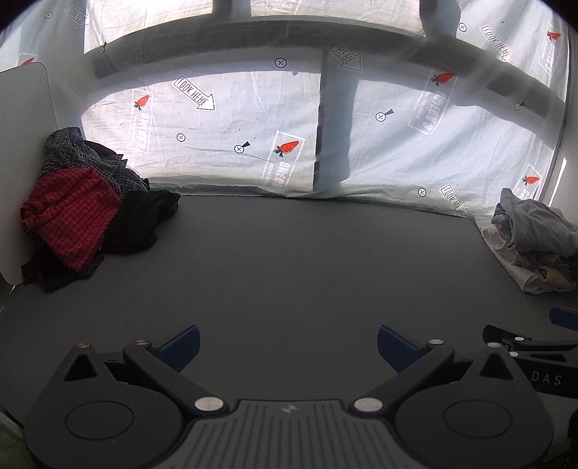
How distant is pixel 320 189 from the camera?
761 mm

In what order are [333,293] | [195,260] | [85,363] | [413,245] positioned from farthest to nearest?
1. [413,245]
2. [195,260]
3. [333,293]
4. [85,363]

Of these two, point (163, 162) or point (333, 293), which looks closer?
point (333, 293)

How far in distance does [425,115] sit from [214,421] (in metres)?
0.785

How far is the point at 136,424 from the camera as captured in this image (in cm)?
4.8

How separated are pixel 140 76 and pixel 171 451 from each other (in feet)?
2.866

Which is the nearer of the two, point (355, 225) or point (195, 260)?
point (195, 260)

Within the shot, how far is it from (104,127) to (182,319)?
2.343 ft

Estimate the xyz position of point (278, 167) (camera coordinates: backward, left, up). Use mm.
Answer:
(-742, 30, 275)

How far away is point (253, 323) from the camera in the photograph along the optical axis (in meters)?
0.421

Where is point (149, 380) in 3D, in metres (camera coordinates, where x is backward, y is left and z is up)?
(-0.071, 0.044, -0.037)

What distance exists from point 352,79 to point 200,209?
537 millimetres

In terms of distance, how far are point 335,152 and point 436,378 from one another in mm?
703

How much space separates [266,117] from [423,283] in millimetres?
567

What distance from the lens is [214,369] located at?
350mm

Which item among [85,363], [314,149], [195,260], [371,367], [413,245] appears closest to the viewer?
[85,363]

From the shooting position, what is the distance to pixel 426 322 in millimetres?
425

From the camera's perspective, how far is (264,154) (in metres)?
0.722

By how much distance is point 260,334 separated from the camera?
1.328ft

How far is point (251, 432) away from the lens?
5.2cm

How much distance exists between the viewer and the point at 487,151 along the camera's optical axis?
61.7 cm

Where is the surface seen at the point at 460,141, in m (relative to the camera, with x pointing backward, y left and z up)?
(-0.616, -0.502, 0.356)

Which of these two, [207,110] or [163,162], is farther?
[163,162]
